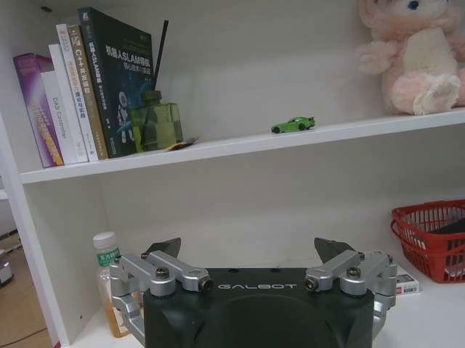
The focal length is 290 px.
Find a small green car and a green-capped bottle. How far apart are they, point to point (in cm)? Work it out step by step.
Small green car: at (294, 125), depth ≈ 52.4 cm
Green-capped bottle: at (107, 255), depth ≈ 54.0 cm
Difference across the image ≈ 42.8 cm
Depth difference = 54.0 - 52.4 = 1.6 cm
Distance = √(difference across the image² + depth difference²) = √(42.8² + 1.6²) = 42.8 cm
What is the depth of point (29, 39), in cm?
55.3
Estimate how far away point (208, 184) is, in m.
0.72
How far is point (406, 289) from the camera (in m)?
0.56
